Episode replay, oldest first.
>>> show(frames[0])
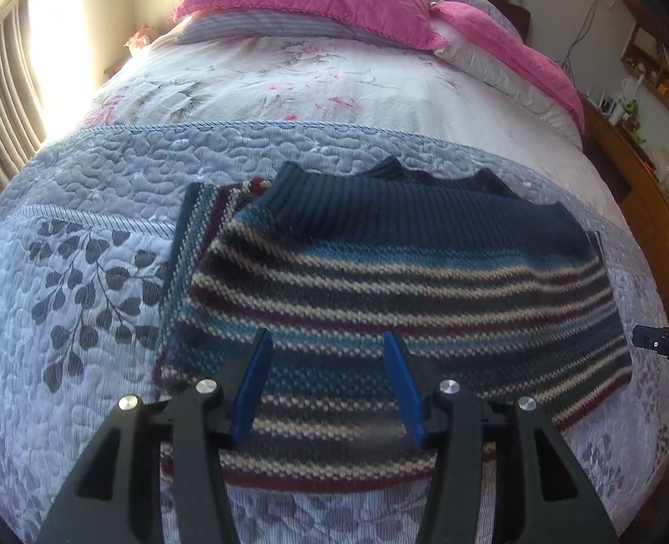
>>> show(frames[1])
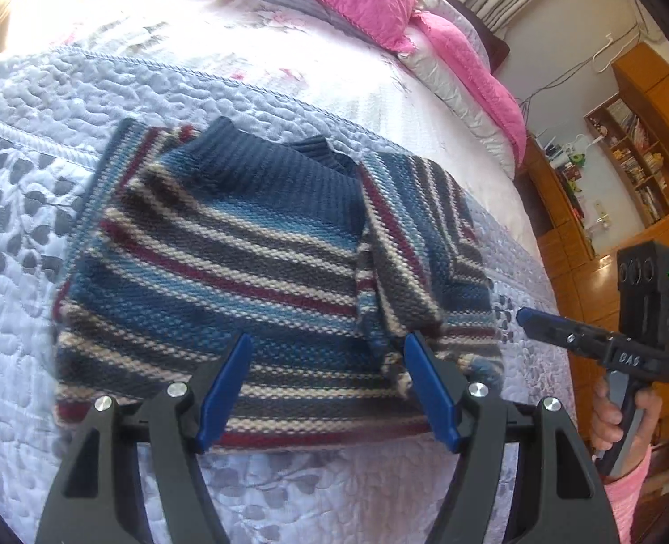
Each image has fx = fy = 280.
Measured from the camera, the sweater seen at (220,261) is 181 mm away.
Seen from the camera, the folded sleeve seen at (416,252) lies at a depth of 202 mm.
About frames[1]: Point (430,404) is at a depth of 84 mm.
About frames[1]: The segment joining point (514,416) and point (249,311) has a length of 161 mm.
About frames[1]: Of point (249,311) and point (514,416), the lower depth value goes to point (514,416).
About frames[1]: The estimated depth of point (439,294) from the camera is 208 mm.
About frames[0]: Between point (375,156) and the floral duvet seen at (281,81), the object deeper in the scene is the floral duvet seen at (281,81).
